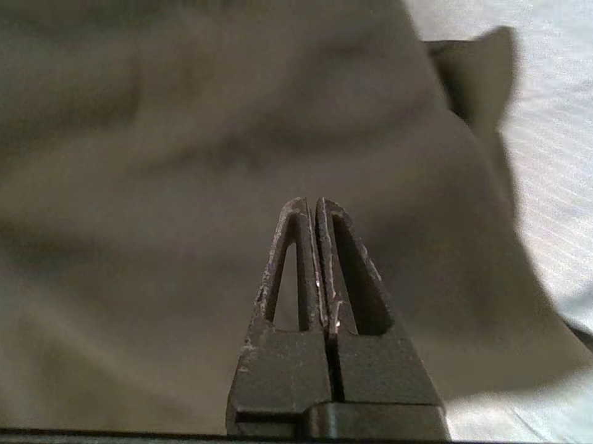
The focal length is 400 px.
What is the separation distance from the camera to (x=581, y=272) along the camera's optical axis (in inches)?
10.20

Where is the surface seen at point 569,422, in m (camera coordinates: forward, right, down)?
(0.265, 0.178, 0.131)

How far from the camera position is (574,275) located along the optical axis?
25.8cm

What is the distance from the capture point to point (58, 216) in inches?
6.07

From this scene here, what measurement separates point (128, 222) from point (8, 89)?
0.069 metres

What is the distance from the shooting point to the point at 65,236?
155 millimetres

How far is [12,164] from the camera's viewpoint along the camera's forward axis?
150 mm

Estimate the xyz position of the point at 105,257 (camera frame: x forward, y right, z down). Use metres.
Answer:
(0.157, -0.078, 0.014)

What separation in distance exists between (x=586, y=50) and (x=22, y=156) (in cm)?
30.8

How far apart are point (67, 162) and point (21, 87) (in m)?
0.033

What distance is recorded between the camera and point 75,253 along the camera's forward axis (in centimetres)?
15.6

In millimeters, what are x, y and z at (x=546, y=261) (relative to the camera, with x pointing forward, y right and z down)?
(256, 157, 25)

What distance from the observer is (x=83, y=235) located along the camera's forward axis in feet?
0.512

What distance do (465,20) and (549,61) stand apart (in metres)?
0.059

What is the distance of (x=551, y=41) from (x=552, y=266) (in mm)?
138

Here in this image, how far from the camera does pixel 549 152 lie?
0.822 ft

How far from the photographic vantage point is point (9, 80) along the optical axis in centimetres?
14.8
